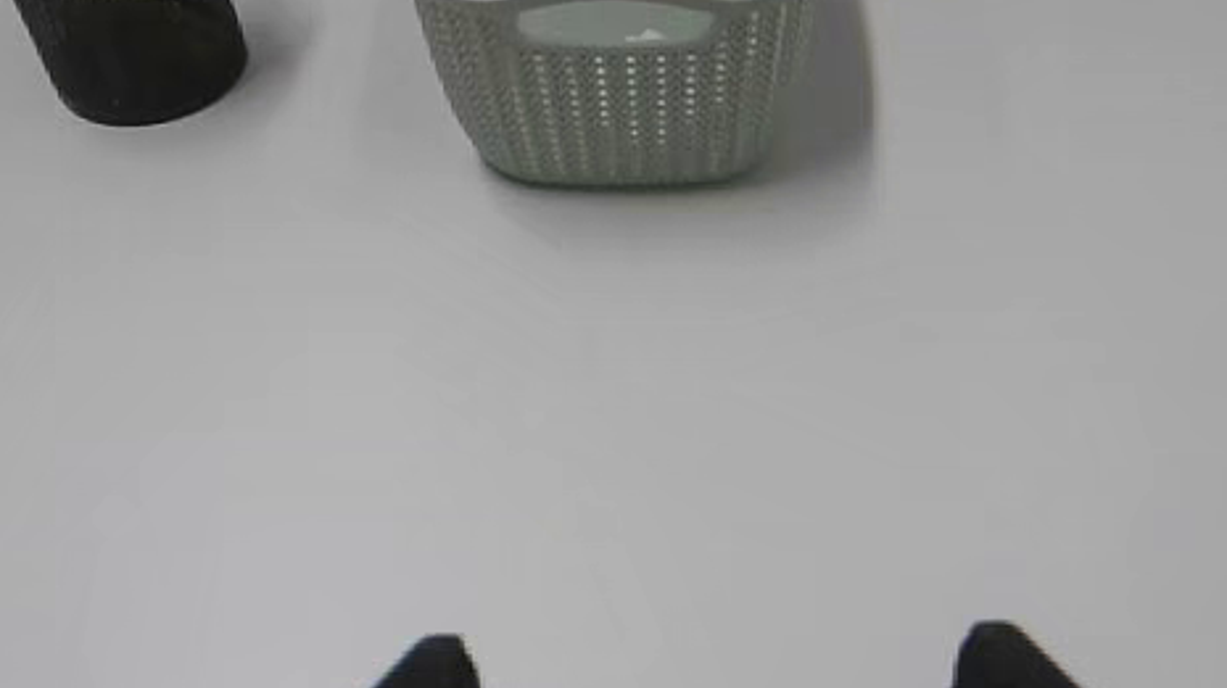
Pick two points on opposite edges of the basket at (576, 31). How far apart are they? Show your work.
True span ≈ 13.1 cm
Edges: (426, 31), (811, 31)
Span in the image = 811 − 426 = 385 px
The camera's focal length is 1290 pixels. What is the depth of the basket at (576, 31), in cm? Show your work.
Depth = focal length × true span ÷ span in the image = 1290 × 13.1 ÷ 385 = 43.9 cm
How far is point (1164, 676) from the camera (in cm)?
36.5
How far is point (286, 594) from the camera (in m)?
0.379
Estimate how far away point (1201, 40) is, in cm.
54.6
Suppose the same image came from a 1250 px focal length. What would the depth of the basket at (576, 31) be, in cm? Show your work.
Depth = focal length × true span ÷ span in the image = 1250 × 13.1 ÷ 385 = 42.5 cm
